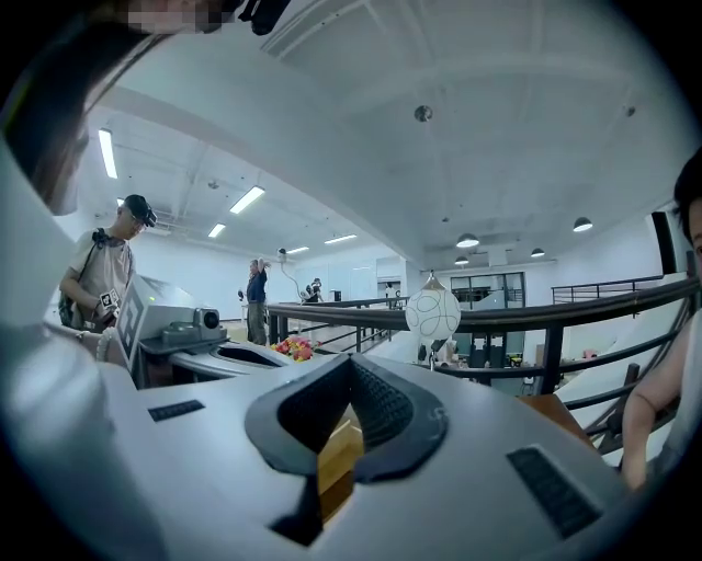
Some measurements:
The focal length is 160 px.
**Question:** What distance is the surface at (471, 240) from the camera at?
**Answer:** 293.1 cm

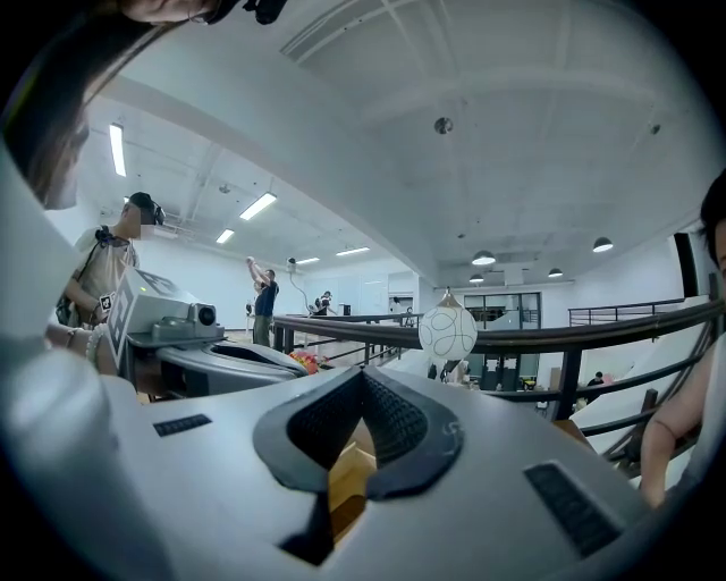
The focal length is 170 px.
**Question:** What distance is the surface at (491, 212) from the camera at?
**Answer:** 301.8 cm

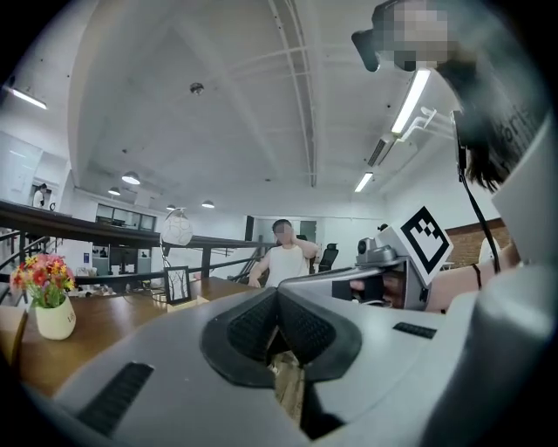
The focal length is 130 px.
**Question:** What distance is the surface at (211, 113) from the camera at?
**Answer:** 200.6 cm

